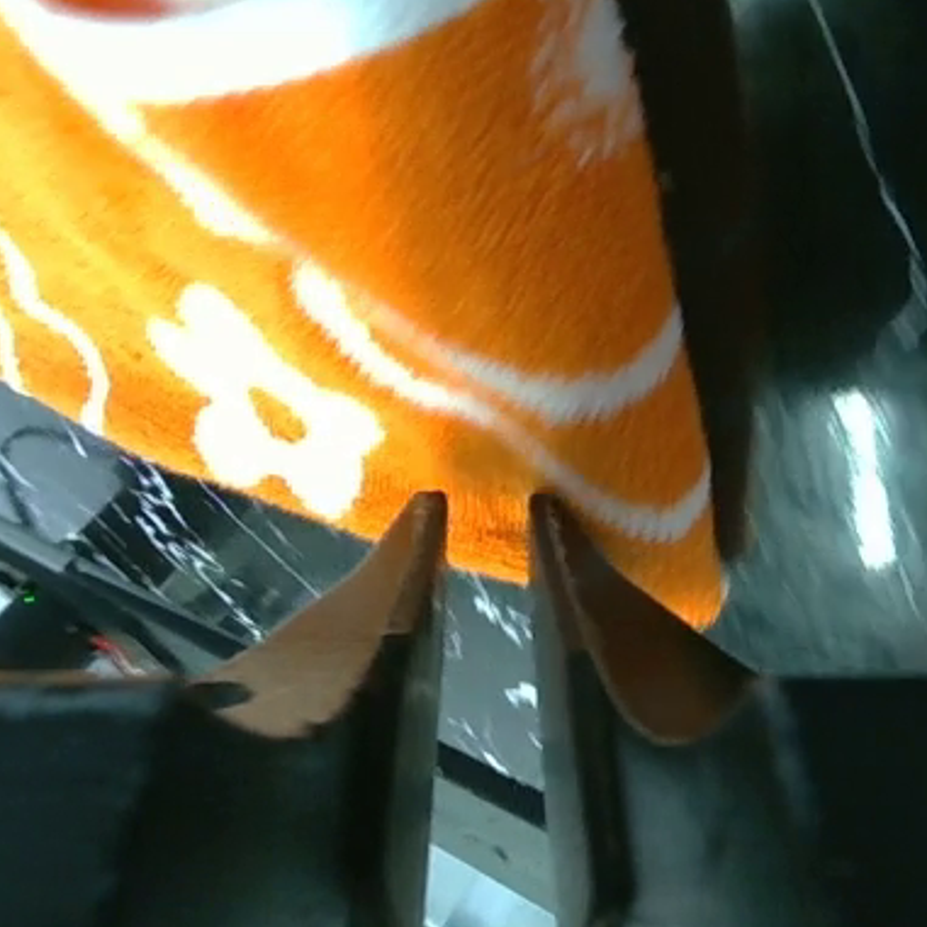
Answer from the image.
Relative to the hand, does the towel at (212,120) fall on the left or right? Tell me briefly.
To center on the towel at (212,120), the arm must translate left.
